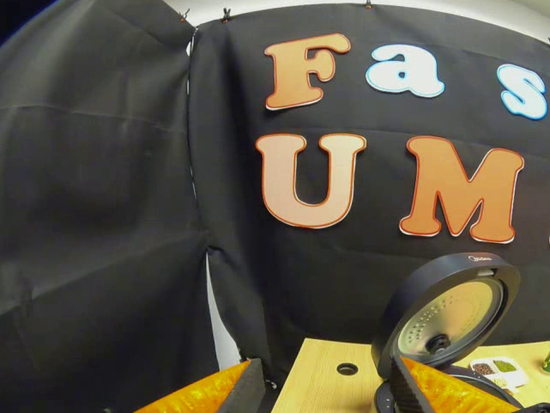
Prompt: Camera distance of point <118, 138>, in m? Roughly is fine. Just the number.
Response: 0.62

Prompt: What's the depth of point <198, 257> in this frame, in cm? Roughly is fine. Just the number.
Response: 92

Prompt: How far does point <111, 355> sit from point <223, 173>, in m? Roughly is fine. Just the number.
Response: 0.72

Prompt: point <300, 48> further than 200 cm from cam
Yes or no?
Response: No.

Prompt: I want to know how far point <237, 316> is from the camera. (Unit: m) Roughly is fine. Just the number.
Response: 0.99

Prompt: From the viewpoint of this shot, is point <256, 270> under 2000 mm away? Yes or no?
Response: Yes.

